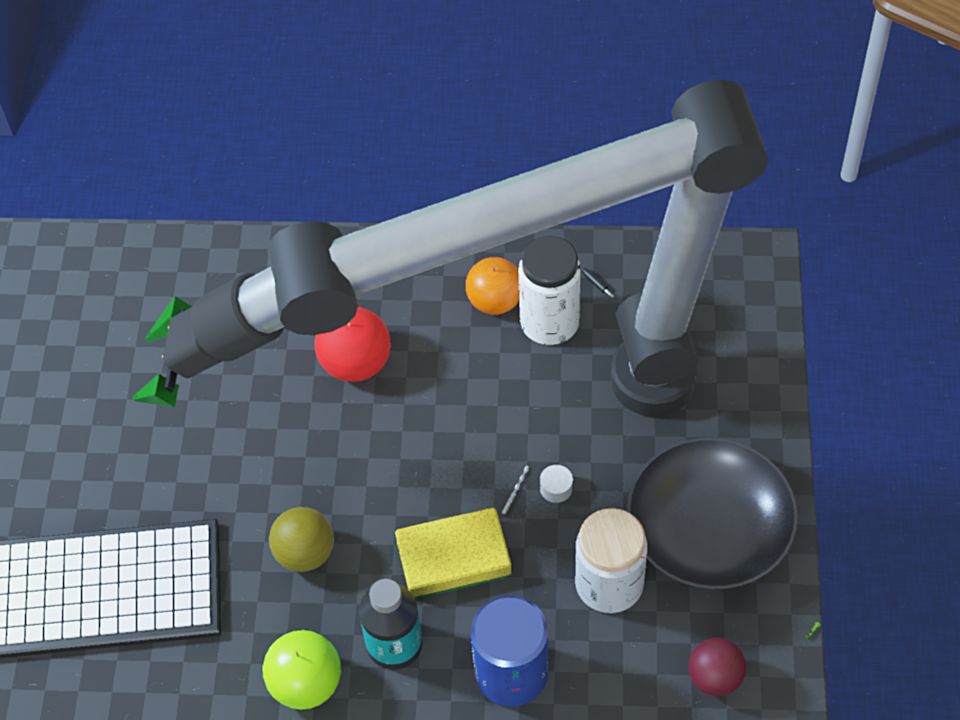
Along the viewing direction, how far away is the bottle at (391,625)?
Roughly 6 feet.
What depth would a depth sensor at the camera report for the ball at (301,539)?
Roughly 6 feet.
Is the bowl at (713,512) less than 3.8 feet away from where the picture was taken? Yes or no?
No.
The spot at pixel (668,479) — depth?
Roughly 6 feet.
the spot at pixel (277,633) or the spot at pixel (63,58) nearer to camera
The spot at pixel (277,633).
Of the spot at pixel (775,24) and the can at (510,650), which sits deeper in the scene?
The spot at pixel (775,24).
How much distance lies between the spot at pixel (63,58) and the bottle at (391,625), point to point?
Roughly 7 feet.
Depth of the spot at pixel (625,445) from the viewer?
Roughly 7 feet.
